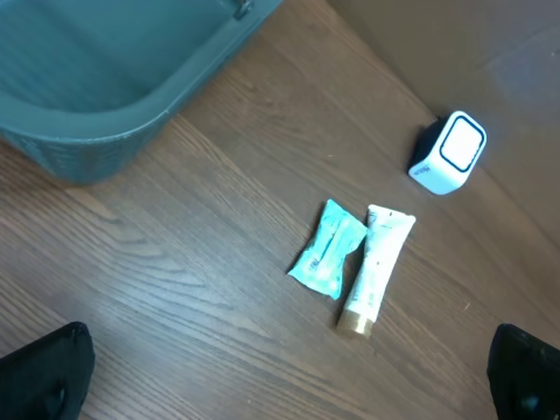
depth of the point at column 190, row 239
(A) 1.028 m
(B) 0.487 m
(B)
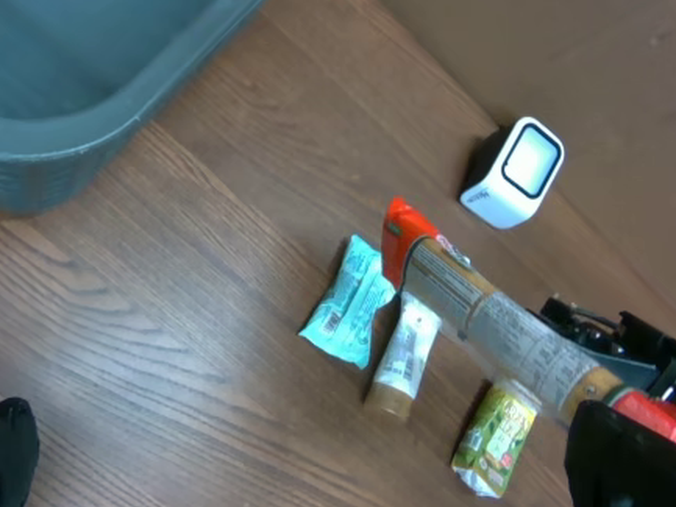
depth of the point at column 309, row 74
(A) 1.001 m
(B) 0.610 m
(B)
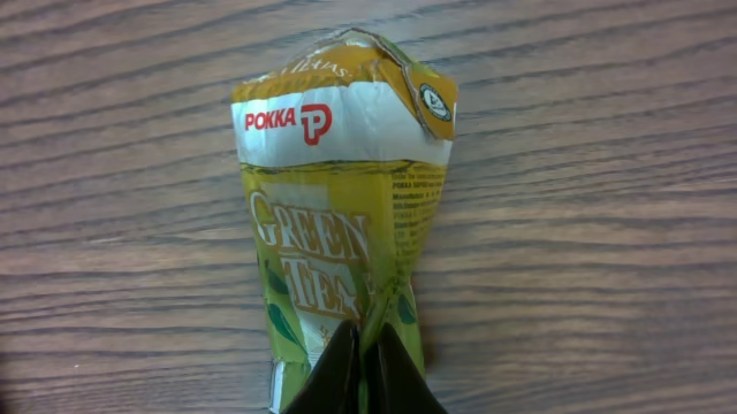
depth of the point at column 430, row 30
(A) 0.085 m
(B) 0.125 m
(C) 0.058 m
(B)
